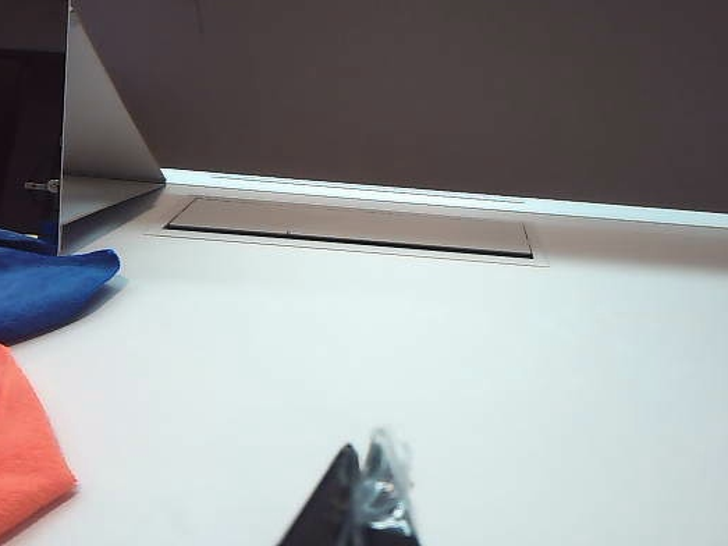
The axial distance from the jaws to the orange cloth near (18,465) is 13.3 centimetres.
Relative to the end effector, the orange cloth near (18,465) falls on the left.
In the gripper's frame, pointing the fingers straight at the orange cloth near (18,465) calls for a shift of 19.3 centimetres left and 18.7 centimetres down.
